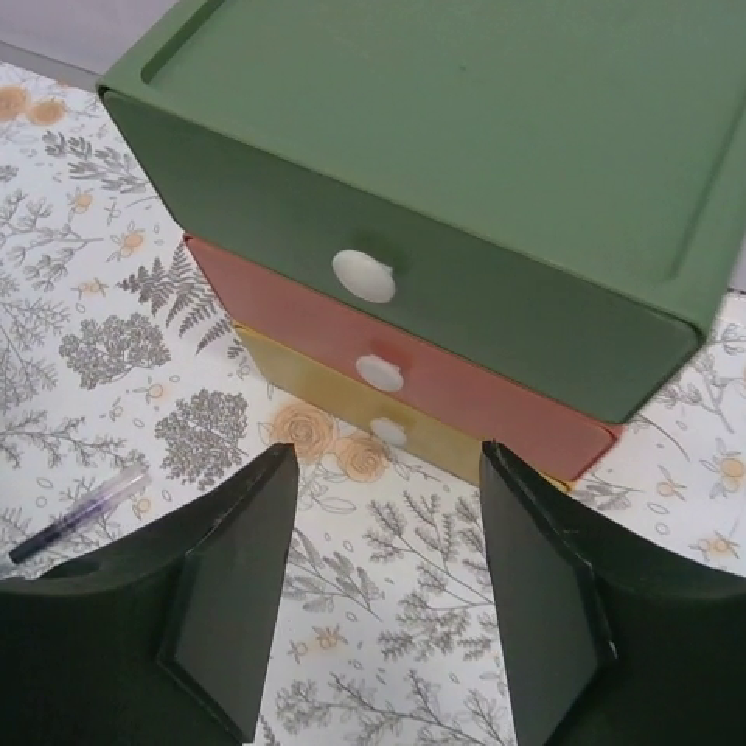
fingertip plane to the green drawer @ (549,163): 2.7 inches
forward distance from the fingertips along the gripper's pointing direction to the pale blue pen: 4.0 inches
the pale blue pen lateral offset relative to the gripper: 5.9 inches left
